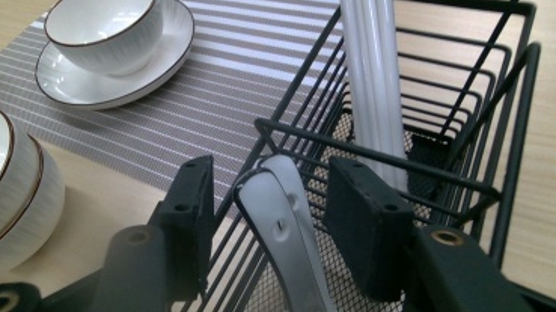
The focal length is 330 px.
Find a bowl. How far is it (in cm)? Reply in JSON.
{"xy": [103, 21], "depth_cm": 36.2}
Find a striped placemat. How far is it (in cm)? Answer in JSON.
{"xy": [259, 24], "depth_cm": 38.5}
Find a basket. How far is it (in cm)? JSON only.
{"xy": [467, 92], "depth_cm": 19.3}
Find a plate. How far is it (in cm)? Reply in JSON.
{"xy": [86, 89], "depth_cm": 36.3}
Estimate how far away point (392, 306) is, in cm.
20.3
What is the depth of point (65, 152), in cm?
32.3
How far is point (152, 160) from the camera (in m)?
0.300
